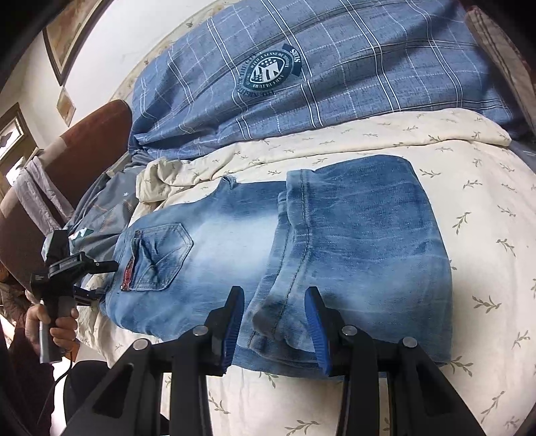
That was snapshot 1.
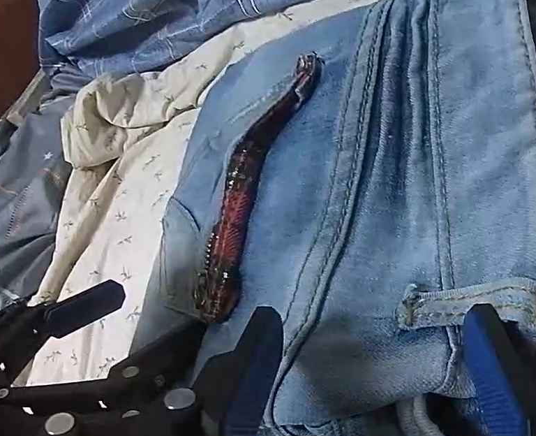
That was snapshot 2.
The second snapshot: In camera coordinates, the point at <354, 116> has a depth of 155 millimeters.
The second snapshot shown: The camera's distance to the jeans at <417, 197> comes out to 135 millimeters.
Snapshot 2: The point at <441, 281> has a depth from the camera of 117 millimeters.
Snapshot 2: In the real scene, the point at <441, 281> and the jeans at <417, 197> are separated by 31 millimeters, point to point.
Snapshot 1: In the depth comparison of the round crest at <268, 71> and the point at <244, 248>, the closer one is the point at <244, 248>.
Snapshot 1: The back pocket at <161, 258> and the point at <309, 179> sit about 204 millimeters from each other.
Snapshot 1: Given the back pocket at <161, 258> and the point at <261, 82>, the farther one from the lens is the point at <261, 82>.
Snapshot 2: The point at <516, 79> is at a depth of 123 millimeters.
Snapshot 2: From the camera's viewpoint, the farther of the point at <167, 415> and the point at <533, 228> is the point at <533, 228>.
